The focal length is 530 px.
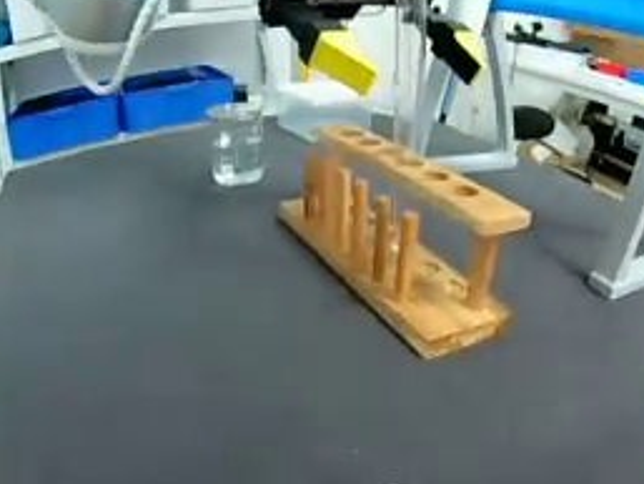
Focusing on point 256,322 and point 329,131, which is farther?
point 329,131

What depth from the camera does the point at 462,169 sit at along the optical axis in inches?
24.61

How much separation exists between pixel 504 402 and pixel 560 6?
36.3 cm

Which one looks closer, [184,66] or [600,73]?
[600,73]

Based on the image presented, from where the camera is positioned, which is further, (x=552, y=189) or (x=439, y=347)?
(x=552, y=189)

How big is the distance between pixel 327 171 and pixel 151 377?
205 millimetres

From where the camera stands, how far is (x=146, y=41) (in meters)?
2.236

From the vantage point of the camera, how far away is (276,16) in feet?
1.064

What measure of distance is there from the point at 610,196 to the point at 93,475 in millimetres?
602

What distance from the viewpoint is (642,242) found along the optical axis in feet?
1.526

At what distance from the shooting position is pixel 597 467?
0.220m

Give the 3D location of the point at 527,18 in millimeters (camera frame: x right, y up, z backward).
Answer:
(1257, 1498, -3028)

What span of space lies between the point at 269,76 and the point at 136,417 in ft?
7.732

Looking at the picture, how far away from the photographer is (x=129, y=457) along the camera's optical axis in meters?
0.238

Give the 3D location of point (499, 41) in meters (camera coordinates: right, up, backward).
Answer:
(0.201, 0.246, -0.574)

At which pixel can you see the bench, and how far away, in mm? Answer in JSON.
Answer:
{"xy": [184, 344], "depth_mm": 324}

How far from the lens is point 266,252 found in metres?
0.436

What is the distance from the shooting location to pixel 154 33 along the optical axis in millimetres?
2232
